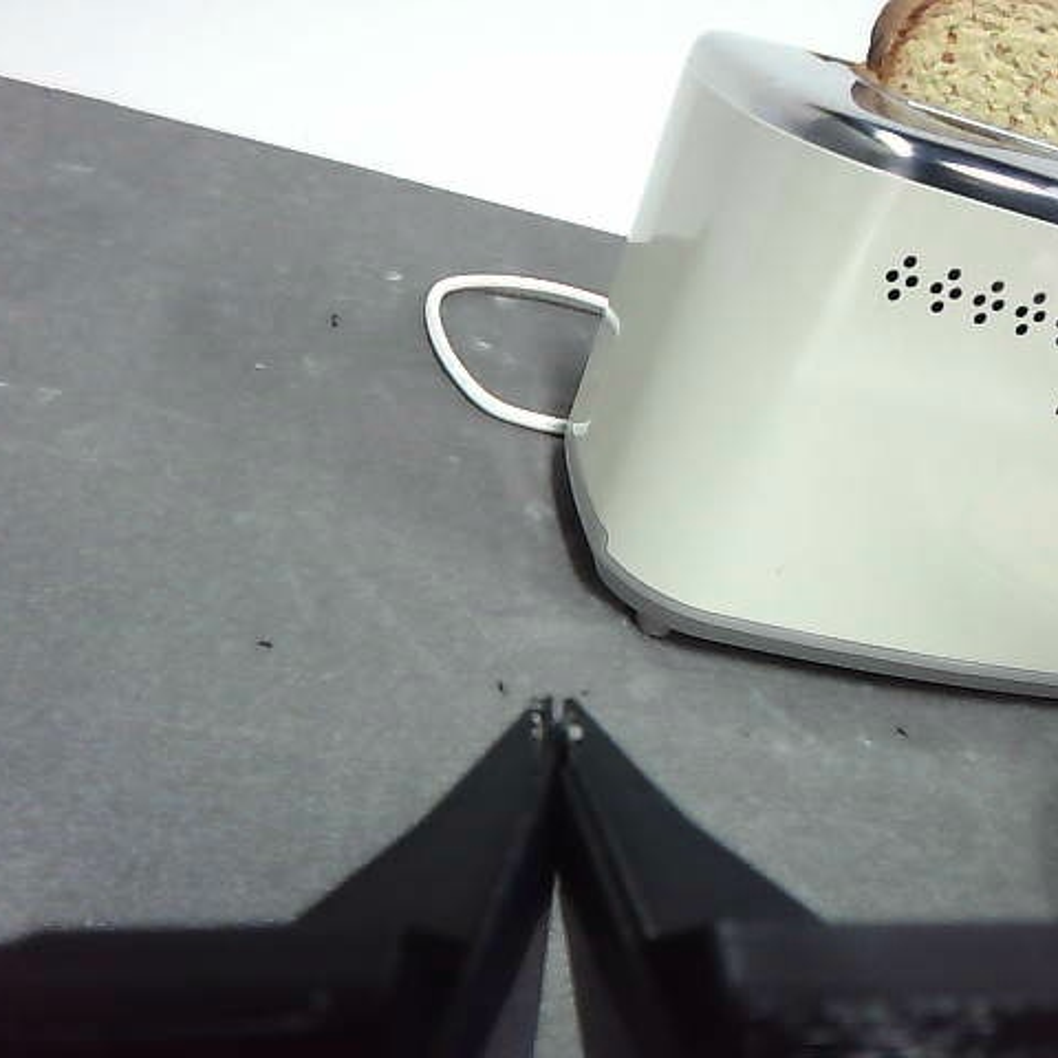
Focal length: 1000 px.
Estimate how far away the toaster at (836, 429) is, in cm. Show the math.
Real size ≈ 18.2 cm
Opposite edges: (793, 657), (901, 99)
Size in pixels = √((901 − 793)² + (657 − 99)²) = 568 px
Distance from the camera = focal length × real size / size in pixels = 1000 × 18.2 / 568 = 32.0 cm
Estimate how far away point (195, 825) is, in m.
0.25
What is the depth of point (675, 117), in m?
0.34
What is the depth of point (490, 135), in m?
0.73
